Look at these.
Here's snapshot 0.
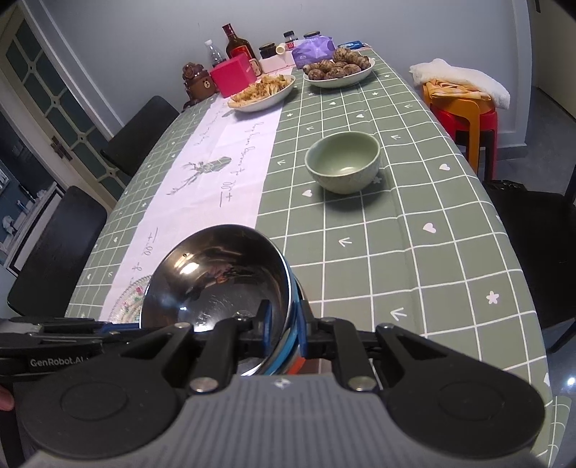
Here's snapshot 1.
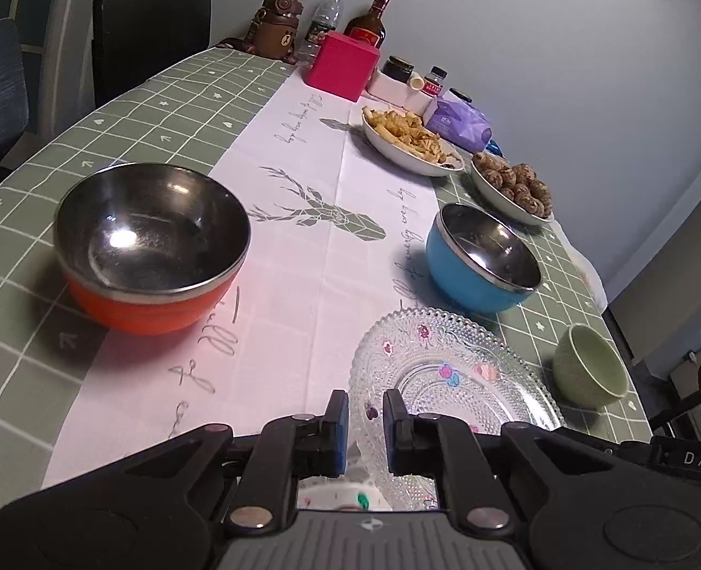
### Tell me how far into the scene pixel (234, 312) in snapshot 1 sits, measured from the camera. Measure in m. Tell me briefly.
It's roughly 0.290 m from the lens.

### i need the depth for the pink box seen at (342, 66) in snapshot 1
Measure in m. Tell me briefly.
Somewhere near 0.737 m.

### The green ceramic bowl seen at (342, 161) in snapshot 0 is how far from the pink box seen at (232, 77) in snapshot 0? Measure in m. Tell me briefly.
Best guess: 0.670 m.

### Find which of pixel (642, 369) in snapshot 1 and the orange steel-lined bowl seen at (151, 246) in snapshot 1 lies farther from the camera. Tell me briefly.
Probably pixel (642, 369) in snapshot 1.

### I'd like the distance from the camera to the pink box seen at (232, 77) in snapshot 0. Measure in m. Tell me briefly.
Maybe 0.792 m.

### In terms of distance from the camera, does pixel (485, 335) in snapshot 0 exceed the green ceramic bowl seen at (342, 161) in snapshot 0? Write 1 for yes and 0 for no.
0

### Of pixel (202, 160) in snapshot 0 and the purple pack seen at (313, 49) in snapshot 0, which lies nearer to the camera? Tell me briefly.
Going with pixel (202, 160) in snapshot 0.

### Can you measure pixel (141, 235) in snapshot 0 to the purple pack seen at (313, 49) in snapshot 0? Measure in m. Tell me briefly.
About 0.766 m, straight-line.

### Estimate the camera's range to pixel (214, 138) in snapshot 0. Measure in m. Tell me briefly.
Approximately 0.635 m.

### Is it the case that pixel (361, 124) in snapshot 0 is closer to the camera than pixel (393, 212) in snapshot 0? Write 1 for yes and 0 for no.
0

